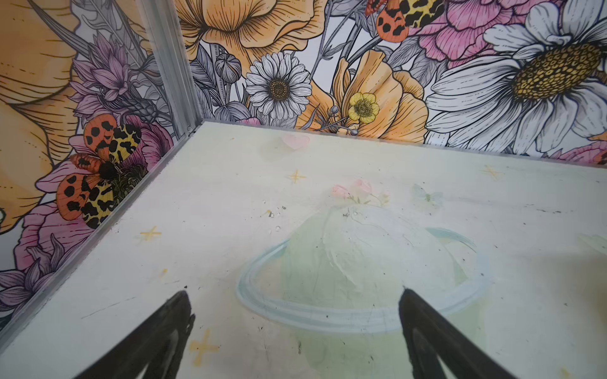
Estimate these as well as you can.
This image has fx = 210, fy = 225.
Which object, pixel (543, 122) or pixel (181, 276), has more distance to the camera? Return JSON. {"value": "pixel (543, 122)"}
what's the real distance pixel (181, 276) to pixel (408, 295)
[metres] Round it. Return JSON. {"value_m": 0.21}
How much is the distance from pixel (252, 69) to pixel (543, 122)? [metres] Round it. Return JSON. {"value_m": 0.53}
